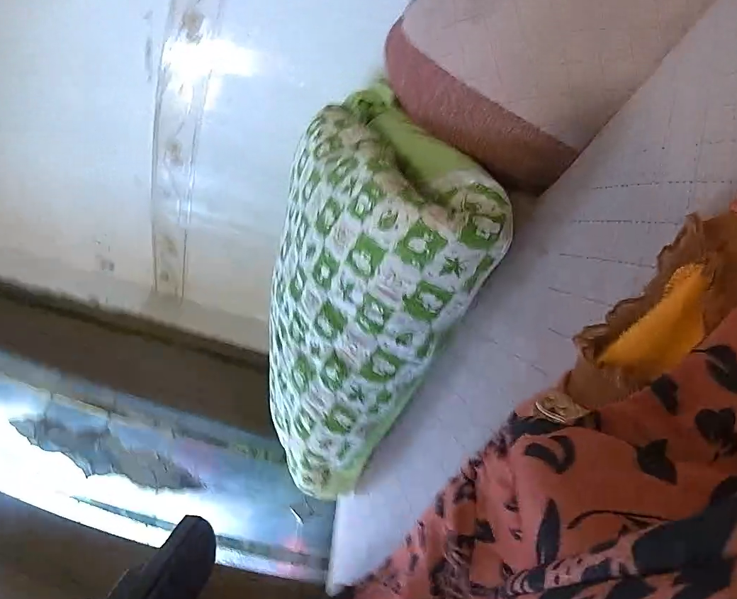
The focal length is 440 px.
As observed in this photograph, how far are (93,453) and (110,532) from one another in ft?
0.68

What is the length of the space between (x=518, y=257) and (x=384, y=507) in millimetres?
311

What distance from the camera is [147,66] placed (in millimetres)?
696

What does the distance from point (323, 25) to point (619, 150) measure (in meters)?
0.55

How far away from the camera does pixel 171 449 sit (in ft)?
3.19

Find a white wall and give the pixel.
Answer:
(12, 71)

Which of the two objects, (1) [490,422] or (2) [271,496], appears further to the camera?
(2) [271,496]

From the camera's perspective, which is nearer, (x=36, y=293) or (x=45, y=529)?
(x=45, y=529)

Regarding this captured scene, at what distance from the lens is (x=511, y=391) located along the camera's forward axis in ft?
1.06

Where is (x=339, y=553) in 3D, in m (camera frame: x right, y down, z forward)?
(-0.043, 0.354, 0.536)

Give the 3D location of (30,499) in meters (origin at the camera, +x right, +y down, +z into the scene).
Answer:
(-0.851, 0.435, 0.747)

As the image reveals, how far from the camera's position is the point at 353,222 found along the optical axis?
431 millimetres

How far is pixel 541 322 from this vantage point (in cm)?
32.1

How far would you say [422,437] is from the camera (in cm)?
43.5

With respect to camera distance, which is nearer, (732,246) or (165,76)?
(732,246)

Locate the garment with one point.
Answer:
[721, 461]

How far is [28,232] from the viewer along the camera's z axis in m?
1.05

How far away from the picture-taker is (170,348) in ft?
3.72

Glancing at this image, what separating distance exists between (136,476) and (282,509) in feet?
1.27
